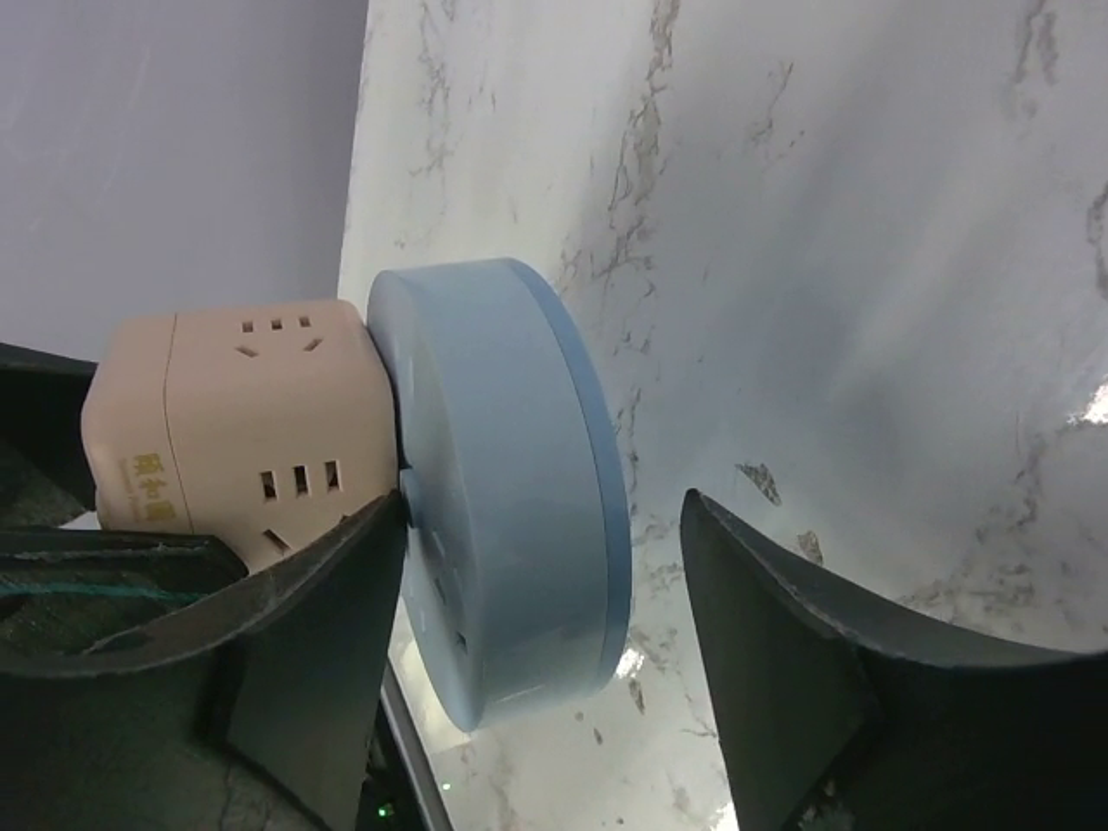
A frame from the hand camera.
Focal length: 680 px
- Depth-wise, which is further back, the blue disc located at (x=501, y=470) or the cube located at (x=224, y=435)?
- the cube
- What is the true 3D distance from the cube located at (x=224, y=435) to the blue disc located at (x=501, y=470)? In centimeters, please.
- 6.0 centimeters
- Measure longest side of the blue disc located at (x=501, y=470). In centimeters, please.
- 8.6 centimeters
